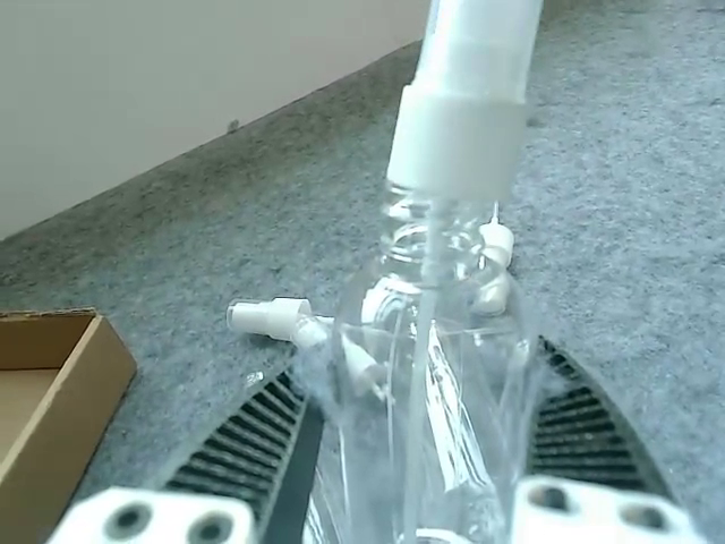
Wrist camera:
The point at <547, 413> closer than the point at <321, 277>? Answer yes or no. yes
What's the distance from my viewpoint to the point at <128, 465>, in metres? 0.233 m
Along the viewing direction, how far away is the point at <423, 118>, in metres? 0.098 m
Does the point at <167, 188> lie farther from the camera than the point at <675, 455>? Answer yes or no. yes
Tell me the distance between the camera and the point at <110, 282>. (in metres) 0.344 m
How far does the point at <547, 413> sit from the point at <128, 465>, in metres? 0.205 m
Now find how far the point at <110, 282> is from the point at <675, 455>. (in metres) 0.329 m
